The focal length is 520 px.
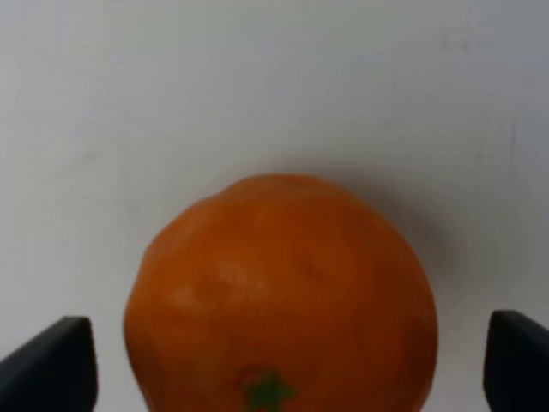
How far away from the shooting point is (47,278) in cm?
16.9

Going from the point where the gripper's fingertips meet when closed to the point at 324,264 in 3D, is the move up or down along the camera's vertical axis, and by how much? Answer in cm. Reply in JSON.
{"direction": "up", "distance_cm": 2.0}

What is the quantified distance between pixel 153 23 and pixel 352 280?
3.81 inches

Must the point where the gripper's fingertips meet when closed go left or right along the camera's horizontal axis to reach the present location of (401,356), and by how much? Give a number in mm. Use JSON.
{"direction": "right", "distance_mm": 21}

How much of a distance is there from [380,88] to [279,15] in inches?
1.39

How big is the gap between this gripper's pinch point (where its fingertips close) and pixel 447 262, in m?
0.062

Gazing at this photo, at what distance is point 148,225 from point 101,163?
0.024 meters

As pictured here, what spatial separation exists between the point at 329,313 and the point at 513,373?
4.2 cm

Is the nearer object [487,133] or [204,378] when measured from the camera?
[204,378]

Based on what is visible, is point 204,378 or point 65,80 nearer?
point 204,378

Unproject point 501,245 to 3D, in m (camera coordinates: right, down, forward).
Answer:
(0.068, 0.010, 0.154)

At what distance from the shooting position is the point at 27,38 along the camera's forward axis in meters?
0.153

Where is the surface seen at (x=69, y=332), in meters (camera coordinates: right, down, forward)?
(-0.041, 0.025, 0.105)

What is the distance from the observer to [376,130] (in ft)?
0.494

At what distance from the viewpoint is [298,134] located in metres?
0.153

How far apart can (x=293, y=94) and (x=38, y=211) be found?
8.8 centimetres

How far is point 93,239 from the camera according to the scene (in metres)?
0.165

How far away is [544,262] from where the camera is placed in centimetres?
15.4

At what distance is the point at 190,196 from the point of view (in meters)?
0.159

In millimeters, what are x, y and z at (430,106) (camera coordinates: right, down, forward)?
(45, -30, 148)

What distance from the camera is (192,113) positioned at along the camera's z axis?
154 mm

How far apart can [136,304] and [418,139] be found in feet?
0.299

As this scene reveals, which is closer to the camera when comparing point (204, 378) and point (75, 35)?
point (204, 378)

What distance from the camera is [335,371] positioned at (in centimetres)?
10.0

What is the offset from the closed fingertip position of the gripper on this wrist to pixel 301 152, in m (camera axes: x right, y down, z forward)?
(0.004, -0.048, 0.034)
